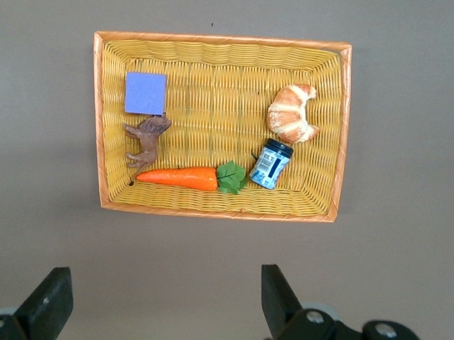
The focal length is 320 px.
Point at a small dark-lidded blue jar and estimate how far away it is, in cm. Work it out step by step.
Pixel: (275, 156)
Opposite edges: (260, 184), (281, 143)
Size in pixels = √((281 - 260)² + (184 - 143)²) = 46 px
Real size ≈ 7.5 cm
Distance = focal length · real size / size in pixels = 320 · 7.5 / 46 = 52.2 cm
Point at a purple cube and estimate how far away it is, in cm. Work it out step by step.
Pixel: (146, 88)
Opposite edges: (143, 113), (146, 73)
Size in pixels = √((146 - 143)² + (113 - 73)²) = 40 px
Real size ≈ 6.0 cm
Distance = focal length · real size / size in pixels = 320 · 6.0 / 40 = 48.0 cm
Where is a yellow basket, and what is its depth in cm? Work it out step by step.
Pixel: (225, 80)
Opposite edges: (95, 121), (347, 132)
Size in pixels = √((347 - 95)² + (132 - 121)²) = 252 px
Real size ≈ 39.3 cm
Distance = focal length · real size / size in pixels = 320 · 39.3 / 252 = 49.9 cm
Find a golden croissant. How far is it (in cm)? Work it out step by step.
Pixel: (286, 118)
Opposite edges: (290, 85), (295, 142)
Size in pixels = √((295 - 290)² + (142 - 85)²) = 57 px
Real size ≈ 9.2 cm
Distance = focal length · real size / size in pixels = 320 · 9.2 / 57 = 51.6 cm
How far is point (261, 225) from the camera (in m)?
0.593
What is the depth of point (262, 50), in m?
0.491
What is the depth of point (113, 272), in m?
0.616
